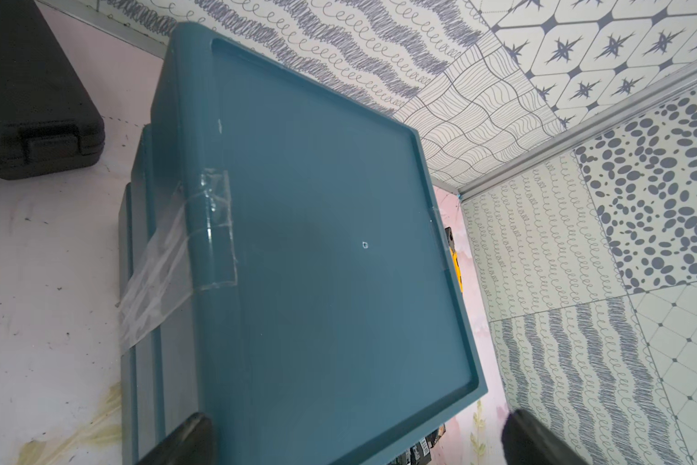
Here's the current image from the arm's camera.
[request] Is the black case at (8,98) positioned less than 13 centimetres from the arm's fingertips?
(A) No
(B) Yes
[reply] A
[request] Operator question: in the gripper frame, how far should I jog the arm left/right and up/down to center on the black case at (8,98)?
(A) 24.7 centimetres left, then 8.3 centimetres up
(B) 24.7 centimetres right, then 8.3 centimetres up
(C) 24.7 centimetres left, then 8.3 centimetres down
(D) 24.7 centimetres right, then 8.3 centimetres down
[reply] A
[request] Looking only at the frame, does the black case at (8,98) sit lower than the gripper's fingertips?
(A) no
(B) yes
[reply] A
